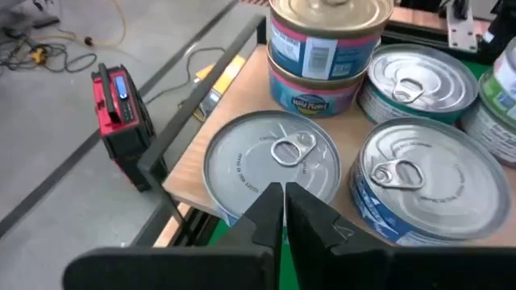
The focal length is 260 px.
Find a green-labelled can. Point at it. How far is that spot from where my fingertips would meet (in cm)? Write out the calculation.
Where the fingertips would meet: at (284, 193), depth: about 11.0 cm
Green-labelled can: at (422, 84), depth: about 20.7 cm
Ahead = object depth - fingertip depth = 20.7 - 11.0 = 9.7 cm
Right of the fingertips: about 11.9 cm
Down from the fingertips: about -6.9 cm
Distance = sqrt(ahead^2 + right^2 + down^2) = sqrt(9.7^2 + 11.9^2 + (-6.9)^2) = 16.8 cm
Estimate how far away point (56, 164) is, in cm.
135.1
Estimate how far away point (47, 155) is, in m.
1.382
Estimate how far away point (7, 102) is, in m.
1.615
